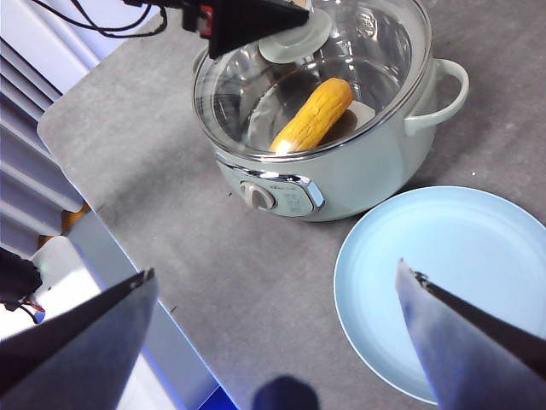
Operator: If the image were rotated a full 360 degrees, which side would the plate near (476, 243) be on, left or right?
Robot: right
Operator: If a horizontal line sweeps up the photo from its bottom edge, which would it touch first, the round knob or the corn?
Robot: the round knob
